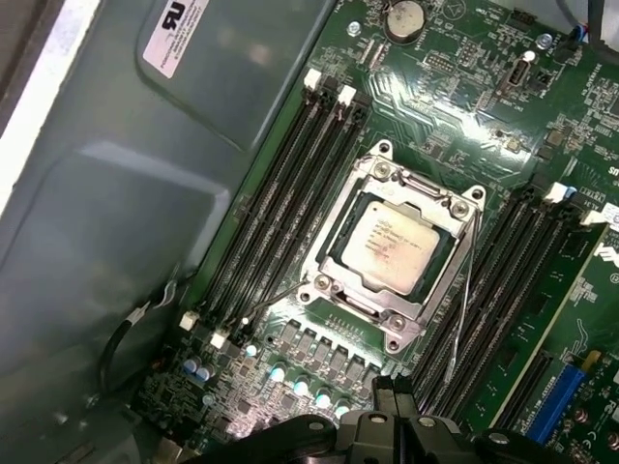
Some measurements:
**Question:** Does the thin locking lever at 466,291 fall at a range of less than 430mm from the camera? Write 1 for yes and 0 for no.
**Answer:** 1

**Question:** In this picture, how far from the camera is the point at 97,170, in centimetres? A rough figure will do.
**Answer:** Roughly 12cm

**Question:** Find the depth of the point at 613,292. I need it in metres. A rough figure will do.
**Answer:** Roughly 0.20m

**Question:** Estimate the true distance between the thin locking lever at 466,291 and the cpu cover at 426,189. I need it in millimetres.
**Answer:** Roughly 59mm

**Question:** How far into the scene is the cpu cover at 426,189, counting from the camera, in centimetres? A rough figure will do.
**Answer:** Roughly 20cm

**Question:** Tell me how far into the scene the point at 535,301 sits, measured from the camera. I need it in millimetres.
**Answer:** Roughly 190mm

